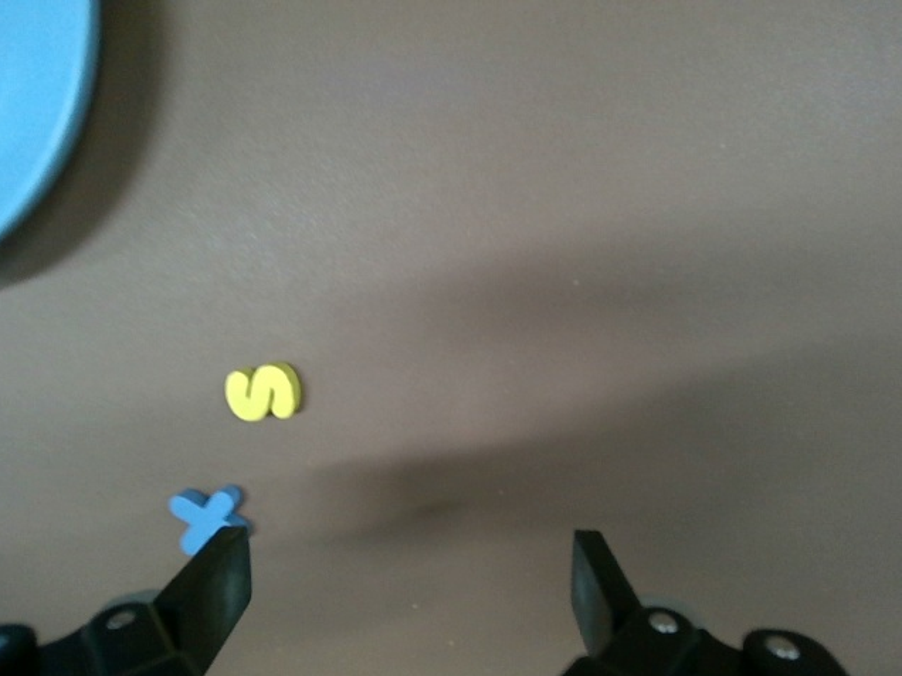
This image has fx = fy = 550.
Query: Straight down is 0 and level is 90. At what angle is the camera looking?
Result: 9°.
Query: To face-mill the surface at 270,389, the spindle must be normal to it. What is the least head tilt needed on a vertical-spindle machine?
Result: 4°.
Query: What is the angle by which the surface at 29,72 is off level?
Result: 7°.
